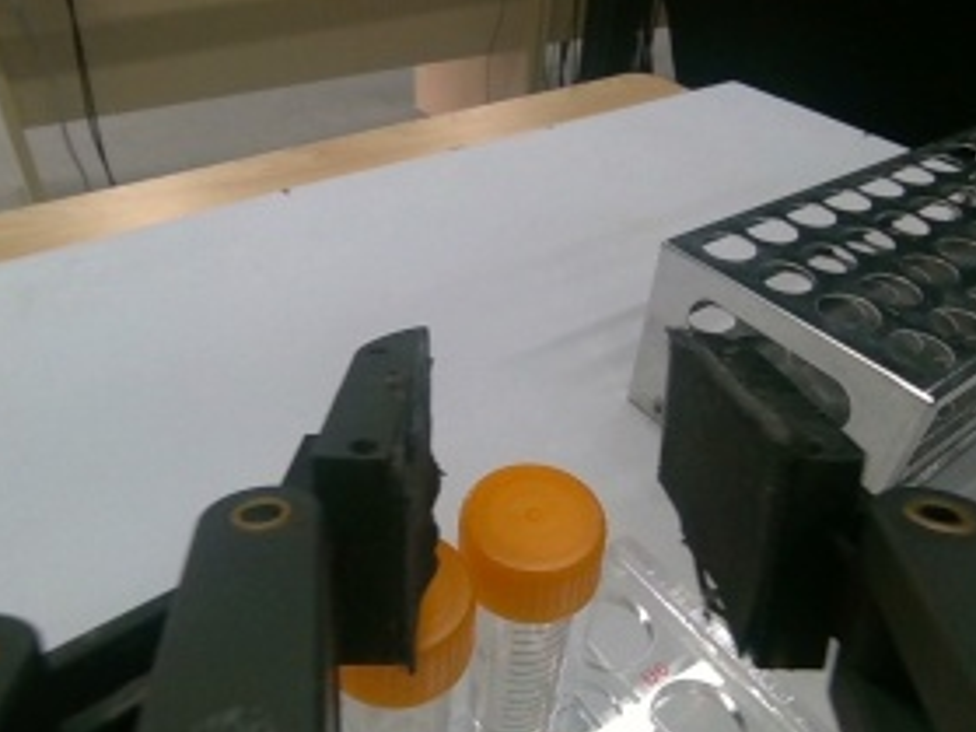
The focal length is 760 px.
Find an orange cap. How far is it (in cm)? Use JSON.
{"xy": [529, 513], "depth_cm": 10.6}
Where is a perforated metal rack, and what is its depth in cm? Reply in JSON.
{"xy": [872, 271], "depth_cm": 25.1}
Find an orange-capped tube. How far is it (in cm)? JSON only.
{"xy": [397, 702], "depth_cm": 8.7}
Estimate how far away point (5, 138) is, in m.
2.17
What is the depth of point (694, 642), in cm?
14.6
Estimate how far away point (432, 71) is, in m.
2.23
